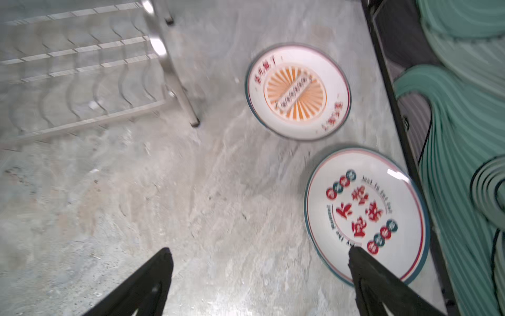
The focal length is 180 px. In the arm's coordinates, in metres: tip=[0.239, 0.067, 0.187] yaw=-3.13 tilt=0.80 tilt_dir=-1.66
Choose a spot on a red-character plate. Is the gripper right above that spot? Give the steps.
Red-character plate: at (363, 208)
Going straight down, the gripper lands at: (246, 233)
Gap right in the image ≈ 0.192 m
Gap up in the image ≈ 0.034 m
Image right, in the arm's axes = (cos(yaw), sin(yaw)) = (cos(-3.13), sin(-3.13)) = (-1.000, -0.012)
Image up, in the arm's axes = (-sin(yaw), cos(yaw)) = (0.012, -1.000)
Move = gap right × image right + gap up × image up = 0.192 × (-1.000, -0.012) + 0.034 × (0.012, -1.000) = (-0.192, -0.036) m
Target = tip + move = (0.239, 0.067) + (-0.192, -0.036) = (0.047, 0.031) m
Distance to move = √((-0.192)² + (-0.036)²) = 0.195 m
Lined up (within 0.02 m)? 0.195 ≥ 0.02, so no
